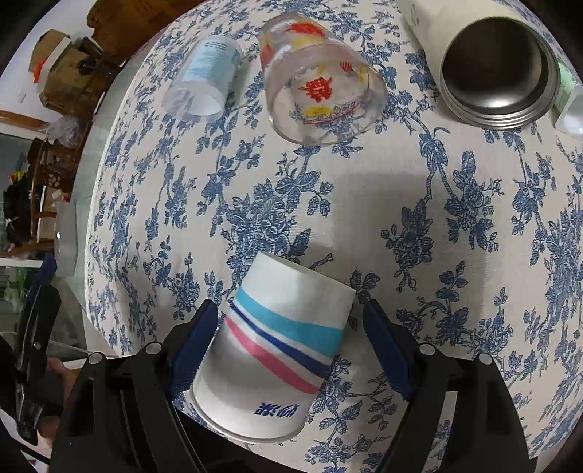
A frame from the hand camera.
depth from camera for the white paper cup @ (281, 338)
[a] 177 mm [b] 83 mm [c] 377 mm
b

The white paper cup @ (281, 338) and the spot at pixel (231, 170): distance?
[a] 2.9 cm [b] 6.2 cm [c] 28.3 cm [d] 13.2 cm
d

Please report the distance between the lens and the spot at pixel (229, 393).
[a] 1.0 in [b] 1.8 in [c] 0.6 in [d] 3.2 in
d

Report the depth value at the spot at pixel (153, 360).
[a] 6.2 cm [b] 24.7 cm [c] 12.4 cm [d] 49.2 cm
a

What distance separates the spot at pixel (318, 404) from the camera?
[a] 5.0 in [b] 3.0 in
a

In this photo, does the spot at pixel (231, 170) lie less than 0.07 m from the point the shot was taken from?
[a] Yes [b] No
b

